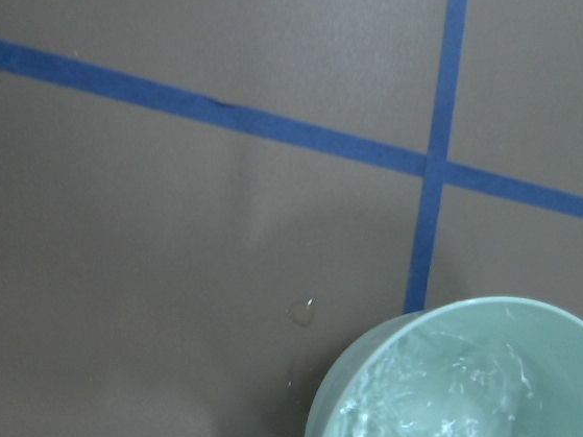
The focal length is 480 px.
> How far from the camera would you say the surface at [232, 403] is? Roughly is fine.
approx. 0.18 meters
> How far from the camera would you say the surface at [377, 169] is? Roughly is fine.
approx. 0.20 meters
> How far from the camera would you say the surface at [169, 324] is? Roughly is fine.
approx. 0.18 meters
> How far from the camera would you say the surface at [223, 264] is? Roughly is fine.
approx. 0.18 meters
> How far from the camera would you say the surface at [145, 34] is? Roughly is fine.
approx. 0.18 meters
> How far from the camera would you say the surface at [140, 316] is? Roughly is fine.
approx. 0.17 meters
